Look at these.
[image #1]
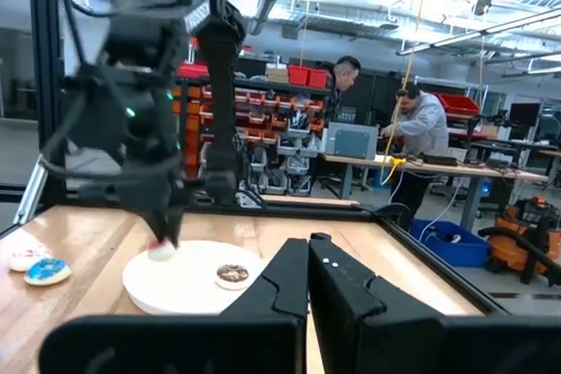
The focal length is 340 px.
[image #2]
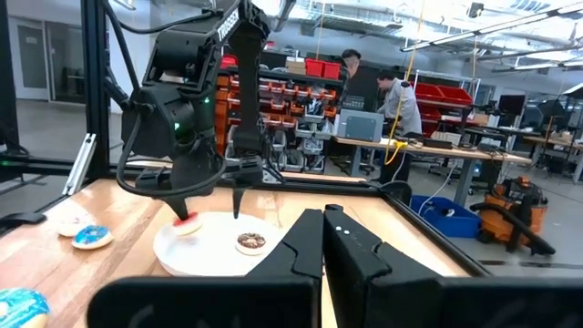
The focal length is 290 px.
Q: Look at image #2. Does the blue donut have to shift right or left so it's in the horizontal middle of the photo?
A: right
